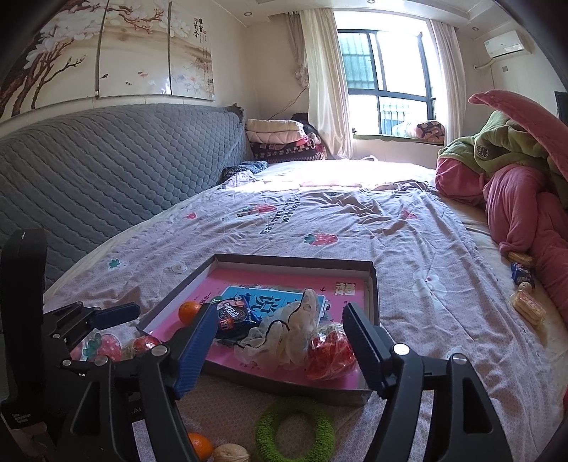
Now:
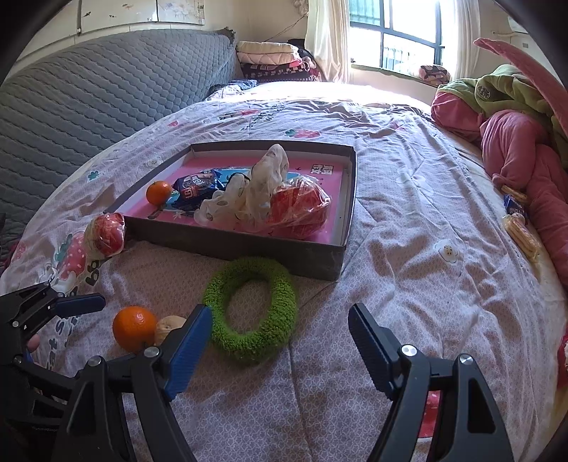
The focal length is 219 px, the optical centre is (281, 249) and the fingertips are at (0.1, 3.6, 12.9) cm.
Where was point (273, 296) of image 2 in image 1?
[317, 432]
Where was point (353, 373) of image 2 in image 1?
out of view
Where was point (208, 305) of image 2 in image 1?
[263, 439]
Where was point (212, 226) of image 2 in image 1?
[257, 373]
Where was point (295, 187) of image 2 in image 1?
[331, 343]
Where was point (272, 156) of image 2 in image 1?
[308, 310]
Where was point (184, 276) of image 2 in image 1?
[231, 407]
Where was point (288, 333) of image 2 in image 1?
[329, 456]
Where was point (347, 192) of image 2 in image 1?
[370, 312]
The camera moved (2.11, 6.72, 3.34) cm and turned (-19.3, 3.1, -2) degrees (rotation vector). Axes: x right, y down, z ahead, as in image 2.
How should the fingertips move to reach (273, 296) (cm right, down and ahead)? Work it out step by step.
Match in image 1: (317, 432)
Lens distortion: too large to triangulate
Depth by eye ≈ 13.7 cm
Right of the camera = (x - centre x) * depth / focal length = (273 - 281) * 13.7 / 219 = -0.5 cm
Down from the camera = (y - centre y) * depth / focal length = (296 - 249) * 13.7 / 219 = 2.9 cm
From the fingertips = (right, down, depth) - fingertips = (-0.5, 2.9, 13.7) - (0.1, 3.6, 12.9) = (-0.6, -0.7, 0.8) cm
Would the fingertips close on that exact spot? maybe
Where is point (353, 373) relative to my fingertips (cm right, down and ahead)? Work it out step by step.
Match in image 1: out of view, so can't triangulate
Depth by eye ≈ 11.6 cm
Right of the camera ≈ 4.5 cm
Down from the camera ≈ 7.8 cm
From the fingertips = (right, down, depth) - fingertips = (4.5, 7.8, 11.6) - (0.1, 3.6, 12.9) = (4.4, 4.2, -1.3) cm
Would the fingertips close on that exact spot? no
